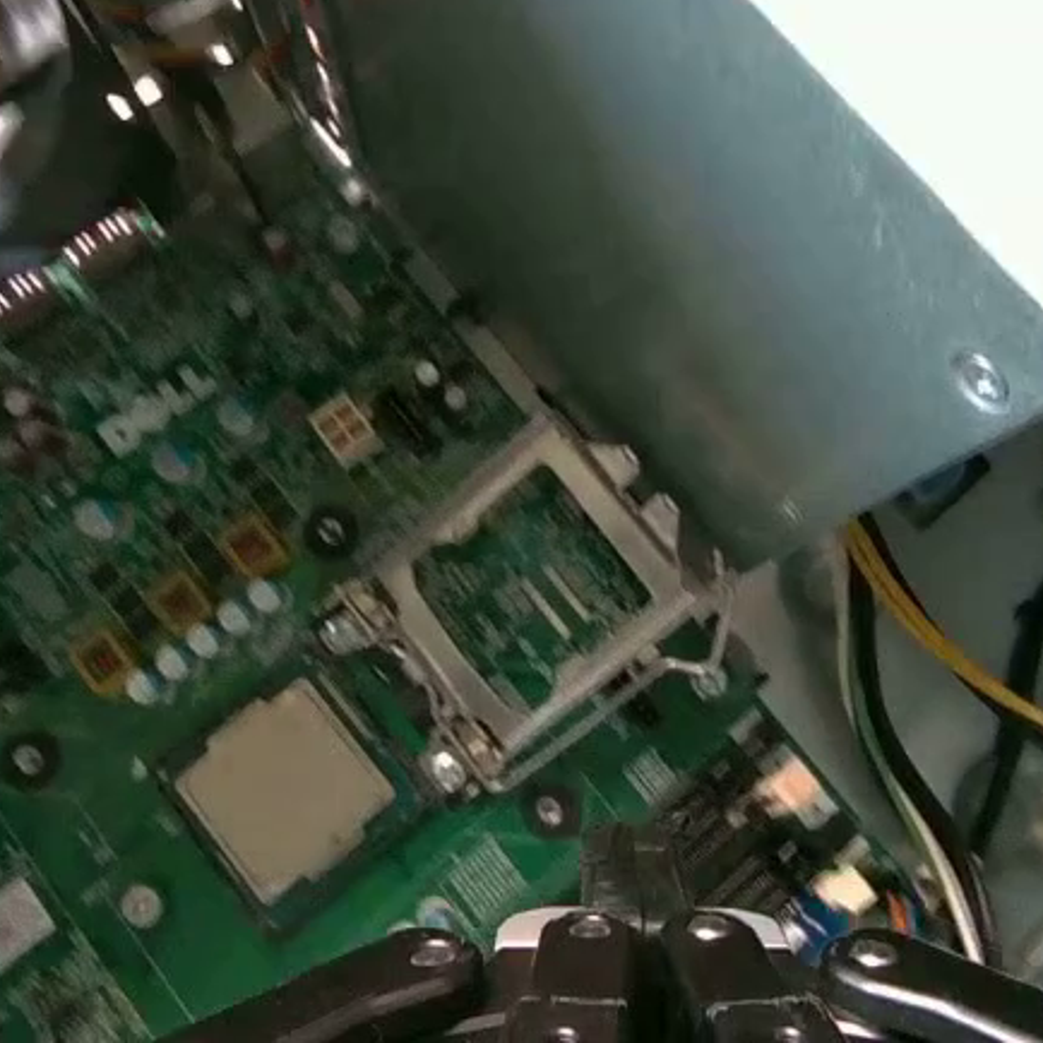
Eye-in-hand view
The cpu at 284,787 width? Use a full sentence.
A gripper closing on the cpu at 284,787 needs an opening of about 32 millimetres.

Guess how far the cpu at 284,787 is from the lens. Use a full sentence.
In this image, the depth of the cpu at 284,787 is roughly 187 millimetres.

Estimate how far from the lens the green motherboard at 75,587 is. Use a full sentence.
The distance from the camera to the green motherboard at 75,587 is 199 millimetres.

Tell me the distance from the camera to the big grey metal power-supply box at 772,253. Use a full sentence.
The big grey metal power-supply box at 772,253 sits 104 millimetres from the camera.

